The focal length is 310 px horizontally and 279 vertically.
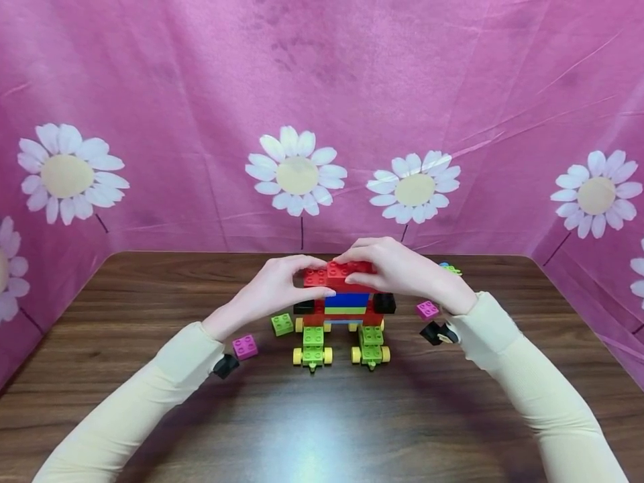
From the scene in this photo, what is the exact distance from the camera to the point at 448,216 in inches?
25.73

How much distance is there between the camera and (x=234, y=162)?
0.56 m

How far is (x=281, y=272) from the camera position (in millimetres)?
401

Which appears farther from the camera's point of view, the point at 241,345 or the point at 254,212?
the point at 254,212

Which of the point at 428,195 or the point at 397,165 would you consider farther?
the point at 428,195

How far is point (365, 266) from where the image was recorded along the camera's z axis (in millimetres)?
430

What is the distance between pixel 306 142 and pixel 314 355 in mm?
394

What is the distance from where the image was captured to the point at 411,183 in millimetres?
579

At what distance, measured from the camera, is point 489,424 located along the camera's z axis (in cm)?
43.2

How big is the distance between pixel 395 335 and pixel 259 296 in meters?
0.30

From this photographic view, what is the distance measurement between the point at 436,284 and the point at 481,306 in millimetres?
56

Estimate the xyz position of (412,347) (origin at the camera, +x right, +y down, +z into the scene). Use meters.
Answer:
(0.162, 0.209, 0.537)

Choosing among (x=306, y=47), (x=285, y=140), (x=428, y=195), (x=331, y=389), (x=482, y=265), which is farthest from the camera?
(x=482, y=265)

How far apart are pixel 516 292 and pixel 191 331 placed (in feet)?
2.17

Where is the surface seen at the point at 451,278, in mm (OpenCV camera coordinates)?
(147, 47, 340)

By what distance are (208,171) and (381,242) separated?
371mm

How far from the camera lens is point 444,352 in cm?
52.6

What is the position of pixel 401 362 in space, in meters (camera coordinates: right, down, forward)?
(0.135, 0.228, 0.514)

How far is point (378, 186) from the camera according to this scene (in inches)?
23.12

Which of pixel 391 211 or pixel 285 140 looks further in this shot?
pixel 391 211

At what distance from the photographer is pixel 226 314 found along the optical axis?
369 millimetres

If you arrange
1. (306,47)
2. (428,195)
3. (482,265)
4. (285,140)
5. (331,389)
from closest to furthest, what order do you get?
(306,47)
(331,389)
(285,140)
(428,195)
(482,265)

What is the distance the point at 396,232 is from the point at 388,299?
240mm
